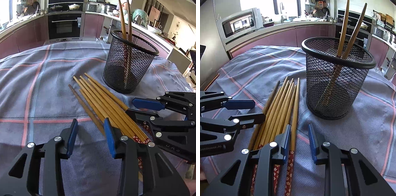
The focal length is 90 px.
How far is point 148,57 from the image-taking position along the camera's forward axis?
113 mm

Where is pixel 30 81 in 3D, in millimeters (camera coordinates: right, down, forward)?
(-133, -34, 147)

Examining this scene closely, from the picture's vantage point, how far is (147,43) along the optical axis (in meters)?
0.143

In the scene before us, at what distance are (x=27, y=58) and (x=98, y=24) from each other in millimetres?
2197

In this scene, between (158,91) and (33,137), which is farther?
(158,91)

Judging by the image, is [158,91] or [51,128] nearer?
[51,128]

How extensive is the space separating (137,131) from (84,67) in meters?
0.161

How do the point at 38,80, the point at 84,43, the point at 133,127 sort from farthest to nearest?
the point at 84,43 > the point at 38,80 > the point at 133,127

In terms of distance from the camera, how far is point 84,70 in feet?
0.624

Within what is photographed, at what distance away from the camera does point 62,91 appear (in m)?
0.151

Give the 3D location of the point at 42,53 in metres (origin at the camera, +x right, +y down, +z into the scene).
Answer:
(-0.152, -0.125, 0.203)

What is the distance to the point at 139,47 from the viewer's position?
9.8cm

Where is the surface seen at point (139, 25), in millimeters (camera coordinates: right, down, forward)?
(627, -1029, 910)

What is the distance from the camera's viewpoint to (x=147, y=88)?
7.84 inches

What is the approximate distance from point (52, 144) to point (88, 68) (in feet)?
0.553

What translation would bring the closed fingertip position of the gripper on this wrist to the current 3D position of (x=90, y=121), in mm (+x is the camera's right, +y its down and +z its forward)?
(0, 1, 1)

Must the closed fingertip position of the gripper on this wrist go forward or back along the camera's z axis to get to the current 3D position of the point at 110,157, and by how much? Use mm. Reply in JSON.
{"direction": "back", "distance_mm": 25}

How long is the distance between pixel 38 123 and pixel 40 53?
0.197 meters

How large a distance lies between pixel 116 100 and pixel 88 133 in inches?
2.78

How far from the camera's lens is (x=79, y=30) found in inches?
68.18

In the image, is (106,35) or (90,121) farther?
(106,35)

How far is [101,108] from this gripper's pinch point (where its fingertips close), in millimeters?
27

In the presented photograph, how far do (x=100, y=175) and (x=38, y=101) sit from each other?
14.5cm

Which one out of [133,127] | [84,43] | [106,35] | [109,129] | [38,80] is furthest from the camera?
[106,35]

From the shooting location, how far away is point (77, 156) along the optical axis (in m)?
0.099

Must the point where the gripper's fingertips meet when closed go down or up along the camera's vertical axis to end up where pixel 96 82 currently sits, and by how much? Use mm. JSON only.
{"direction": "up", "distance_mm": 63}

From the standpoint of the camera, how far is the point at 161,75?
0.838 feet
